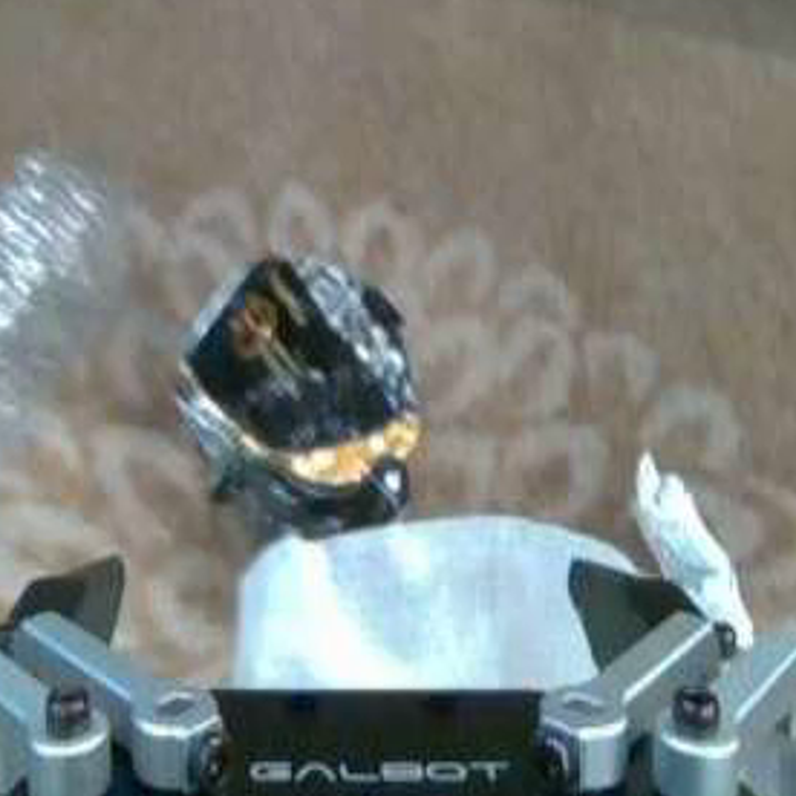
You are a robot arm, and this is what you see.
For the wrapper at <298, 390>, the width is 9 centimetres.
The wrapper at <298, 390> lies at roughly 36 centimetres from the camera.
